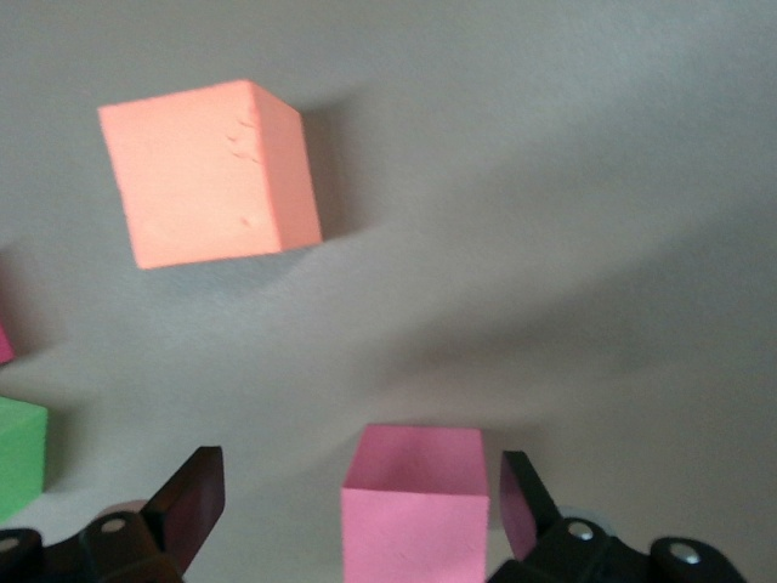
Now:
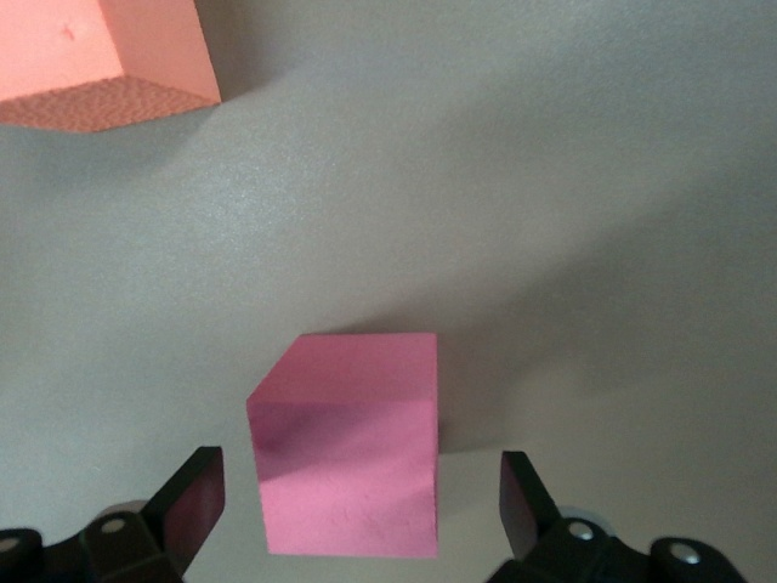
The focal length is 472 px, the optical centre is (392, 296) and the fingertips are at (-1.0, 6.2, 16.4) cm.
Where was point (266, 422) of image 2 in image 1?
[356, 506]
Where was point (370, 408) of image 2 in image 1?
[436, 500]
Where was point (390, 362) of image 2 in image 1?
[446, 457]
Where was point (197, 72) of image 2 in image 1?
[311, 227]
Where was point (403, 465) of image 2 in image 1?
[460, 548]
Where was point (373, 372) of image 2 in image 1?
[434, 466]
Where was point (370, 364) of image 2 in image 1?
[431, 458]
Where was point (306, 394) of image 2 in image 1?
[386, 484]
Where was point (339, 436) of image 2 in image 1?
[413, 523]
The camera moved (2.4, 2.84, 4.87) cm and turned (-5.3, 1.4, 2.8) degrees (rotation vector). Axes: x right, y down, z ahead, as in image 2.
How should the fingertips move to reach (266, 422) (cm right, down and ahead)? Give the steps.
Match in image 1: (356, 506)
Lens distortion: small
Corrected for the turn = (356, 506) rotated by (5.3, -1.4, -2.8) degrees = (355, 458)
Shift in x = 355 - 266 = 89 px
Pixels from centre = 355 - 392 = -37 px
Depth = (focal length * move right - pixels from centre * move ahead) / shift = (472 * 2.4 - (-37) * 4.87) / 89 = (1132.8 - (-180.19)) / 89 = 1312.99 / 89 = 14.8 cm
Right of the camera = (x - centre x) * depth / focal length = (266 - 392) * 14.8 / 472 = -4.0 cm
Down from the camera = (y - centre y) * depth / focal length = (422 - 296) * 14.8 / 472 = 4.0 cm
From the fingertips = (right, down, depth) - fingertips = (-4.0, 4.0, 14.8) - (-1.0, 6.2, 16.4) = (-3.0, -2.2, -1.6) cm
If I closed now, would that point be between the fingertips? no
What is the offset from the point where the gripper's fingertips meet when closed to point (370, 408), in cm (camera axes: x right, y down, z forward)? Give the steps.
Match in image 1: (436, 500)
Lens distortion: small
Corrected for the turn = (436, 500) rotated by (5.3, -1.4, -2.8) degrees = (432, 448)
Shift in x = 432 - 370 = 62 px
Pixels from centre = 432 - 392 = 40 px
Depth = (focal length * move right - pixels from centre * move ahead) / shift = (472 * 2.4 - 40 * 4.87) / 62 = (1132.8 - 194.8) / 62 = 938 / 62 = 15.1 cm
Right of the camera = (x - centre x) * depth / focal length = (370 - 392) * 15.1 / 472 = -0.7 cm
Down from the camera = (y - centre y) * depth / focal length = (408 - 296) * 15.1 / 472 = 3.6 cm
From the fingertips = (right, down, depth) - fingertips = (-0.7, 3.6, 15.1) - (-1.0, 6.2, 16.4) = (0.3, -2.6, -1.3) cm
If I closed now, would that point be between the fingertips? no
